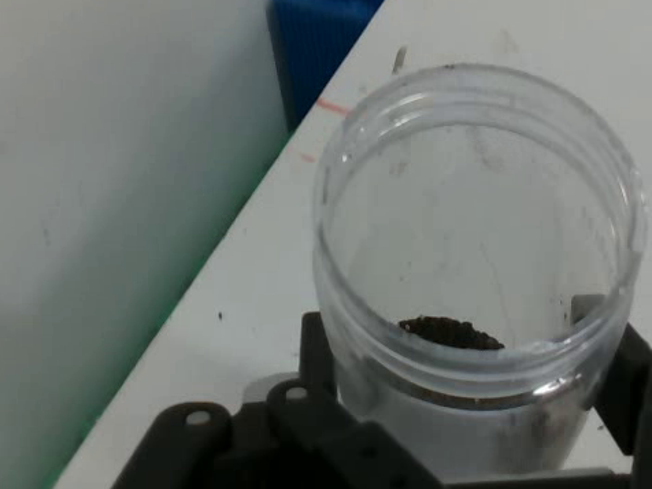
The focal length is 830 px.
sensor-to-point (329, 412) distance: 5.3 in
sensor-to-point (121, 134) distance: 22.0 in
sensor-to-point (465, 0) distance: 20.8 in
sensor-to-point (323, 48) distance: 27.0 in
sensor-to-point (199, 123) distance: 25.2 in
